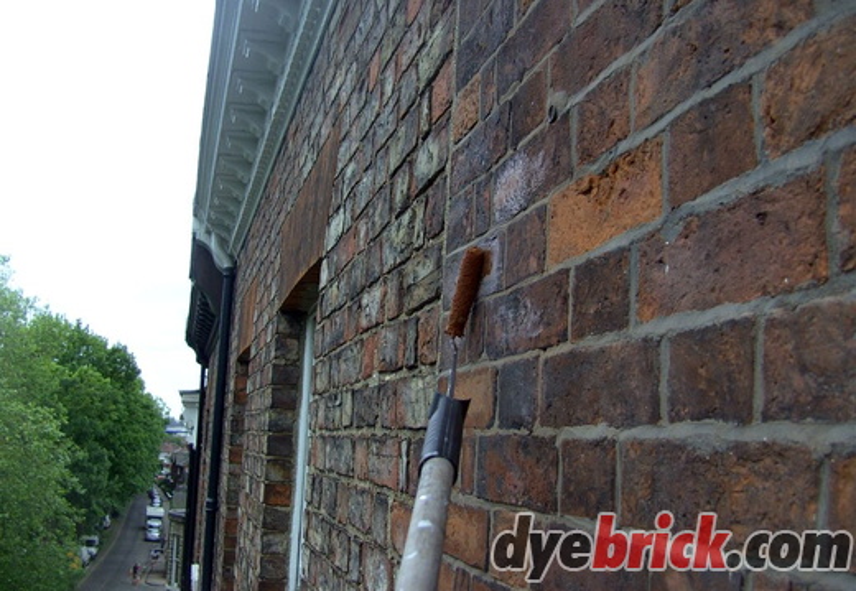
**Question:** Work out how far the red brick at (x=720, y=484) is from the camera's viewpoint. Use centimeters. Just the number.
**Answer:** 108.0

